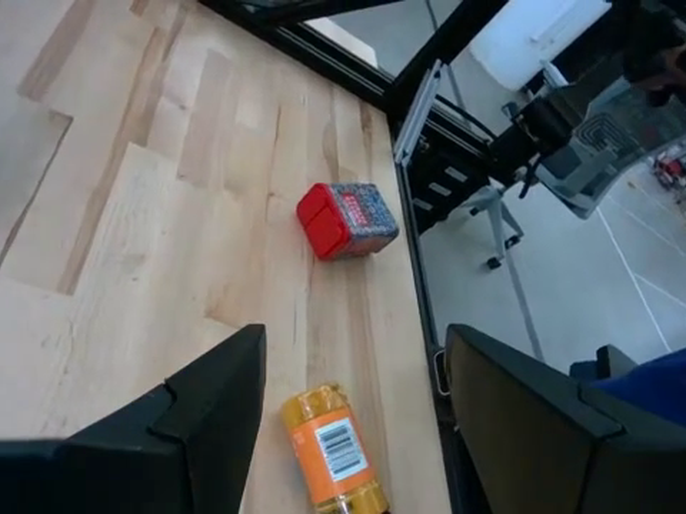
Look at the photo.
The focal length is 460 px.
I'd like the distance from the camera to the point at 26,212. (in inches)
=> 11.6 in
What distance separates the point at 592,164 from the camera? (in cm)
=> 222.7 cm
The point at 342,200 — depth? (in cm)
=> 43.6 cm
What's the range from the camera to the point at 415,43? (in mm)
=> 3684 mm
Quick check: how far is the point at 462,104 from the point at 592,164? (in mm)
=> 1489 mm
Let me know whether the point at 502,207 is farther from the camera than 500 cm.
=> no
